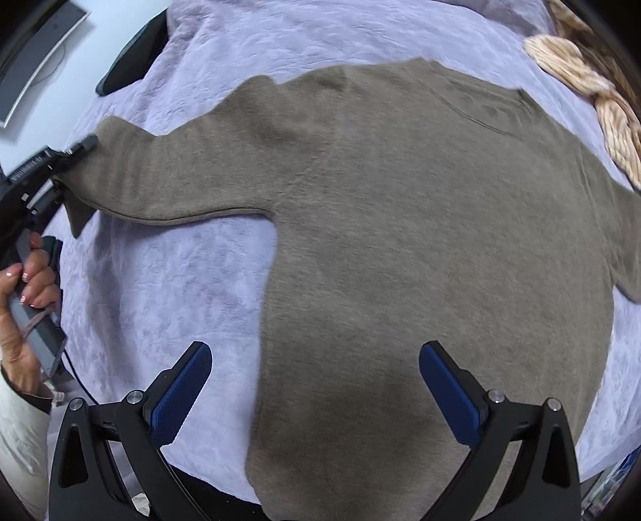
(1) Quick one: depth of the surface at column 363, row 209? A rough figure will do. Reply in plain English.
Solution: It's about 18 centimeters away.
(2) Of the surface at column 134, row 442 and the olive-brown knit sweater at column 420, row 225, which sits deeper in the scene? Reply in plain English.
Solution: The more distant is the olive-brown knit sweater at column 420, row 225.
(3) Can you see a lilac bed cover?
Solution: Yes.
